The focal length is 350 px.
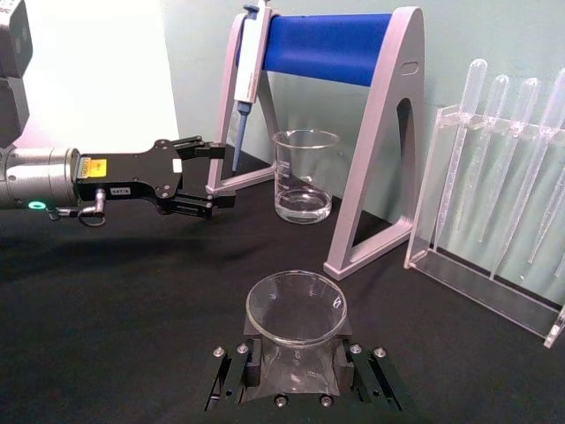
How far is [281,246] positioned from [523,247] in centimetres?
27.5

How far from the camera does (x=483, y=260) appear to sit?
414mm

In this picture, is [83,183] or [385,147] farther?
[385,147]

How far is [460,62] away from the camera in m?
0.37

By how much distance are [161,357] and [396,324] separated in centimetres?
21.9

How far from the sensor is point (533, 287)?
37.8 centimetres

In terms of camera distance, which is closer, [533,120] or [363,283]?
[533,120]

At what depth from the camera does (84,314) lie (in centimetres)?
34.1

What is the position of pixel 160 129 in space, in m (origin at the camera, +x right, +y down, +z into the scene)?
(-0.351, -0.242, 1.011)

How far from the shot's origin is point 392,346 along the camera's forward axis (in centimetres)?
31.1

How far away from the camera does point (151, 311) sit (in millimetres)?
346

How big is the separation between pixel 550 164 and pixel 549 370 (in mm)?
186

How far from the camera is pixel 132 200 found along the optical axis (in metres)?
0.56

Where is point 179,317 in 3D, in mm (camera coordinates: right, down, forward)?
(-99, 103, 339)

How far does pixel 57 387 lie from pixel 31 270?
187 mm

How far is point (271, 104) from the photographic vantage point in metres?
0.58

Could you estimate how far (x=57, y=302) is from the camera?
1.168 ft

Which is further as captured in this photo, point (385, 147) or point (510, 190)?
point (385, 147)

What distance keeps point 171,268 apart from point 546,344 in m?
0.38

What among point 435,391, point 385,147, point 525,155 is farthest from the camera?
point 385,147

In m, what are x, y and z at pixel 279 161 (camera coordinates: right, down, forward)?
(-0.002, -0.070, 0.475)

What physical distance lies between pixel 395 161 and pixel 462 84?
12.6cm

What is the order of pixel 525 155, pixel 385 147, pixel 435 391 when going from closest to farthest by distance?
pixel 435 391 < pixel 525 155 < pixel 385 147
